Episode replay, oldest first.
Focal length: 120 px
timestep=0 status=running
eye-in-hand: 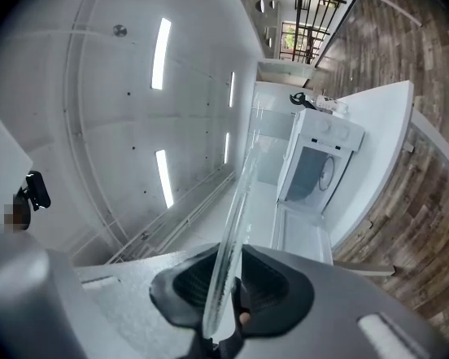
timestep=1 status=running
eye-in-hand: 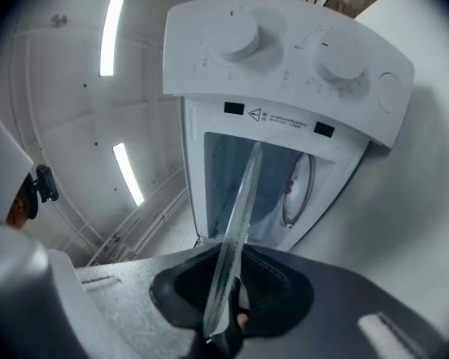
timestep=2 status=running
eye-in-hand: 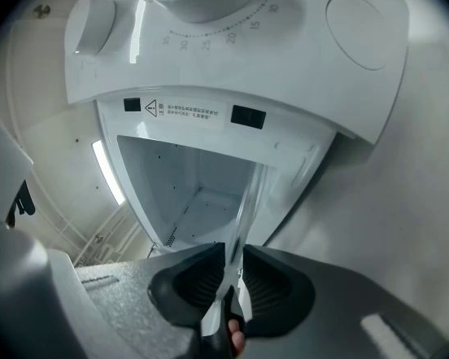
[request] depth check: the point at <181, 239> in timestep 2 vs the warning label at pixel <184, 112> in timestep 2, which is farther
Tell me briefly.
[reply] It's the point at <181, 239> in timestep 2.
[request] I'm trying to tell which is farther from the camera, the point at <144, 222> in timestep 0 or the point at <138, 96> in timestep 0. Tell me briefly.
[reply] The point at <144, 222> in timestep 0 is farther.
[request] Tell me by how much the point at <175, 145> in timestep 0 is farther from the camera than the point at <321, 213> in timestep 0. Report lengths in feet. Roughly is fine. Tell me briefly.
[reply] My estimate is 7 ft.
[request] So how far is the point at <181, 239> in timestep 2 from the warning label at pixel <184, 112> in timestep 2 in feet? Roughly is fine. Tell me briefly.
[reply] My estimate is 1 ft.
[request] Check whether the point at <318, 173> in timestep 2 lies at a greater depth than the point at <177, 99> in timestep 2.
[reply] yes
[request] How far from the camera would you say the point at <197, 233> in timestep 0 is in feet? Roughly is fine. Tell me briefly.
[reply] The camera is 9 ft from the point at <197, 233> in timestep 0.
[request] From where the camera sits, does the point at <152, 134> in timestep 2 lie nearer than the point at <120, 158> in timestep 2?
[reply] yes
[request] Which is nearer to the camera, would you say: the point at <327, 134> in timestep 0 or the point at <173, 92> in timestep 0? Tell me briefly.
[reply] It looks like the point at <327, 134> in timestep 0 is nearer.
